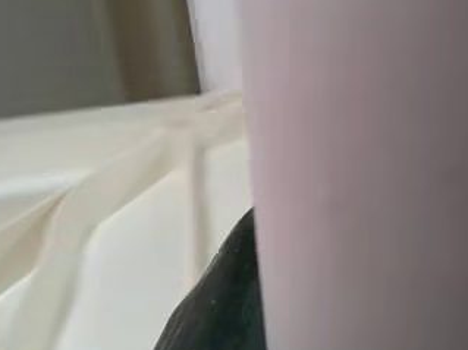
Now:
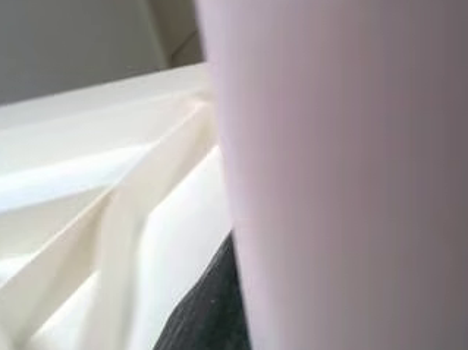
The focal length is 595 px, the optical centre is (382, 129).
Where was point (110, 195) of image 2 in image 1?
[62, 198]
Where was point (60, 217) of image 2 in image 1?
[10, 212]
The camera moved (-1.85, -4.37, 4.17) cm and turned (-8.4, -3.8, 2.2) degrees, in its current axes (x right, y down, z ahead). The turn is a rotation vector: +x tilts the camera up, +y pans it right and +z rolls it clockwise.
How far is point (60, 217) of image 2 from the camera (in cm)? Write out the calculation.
Same point in image 1: (10, 212)
Lens distortion: small
With the camera's turn undone = (10, 212) rotated by (8.4, 3.8, -2.2) degrees = (68, 136)
Disparity in y = 136 - 217 = -81 px
Pixels from centre = 136 - 129 = 7 px
Depth = (focal length * move down - pixels from centre * move ahead) / disparity = (595 * (-4.37) - 7 * 4.17) / (-81) = (-2600.15 - 29.19) / (-81) = -2629.34 / (-81) = 32.5 cm
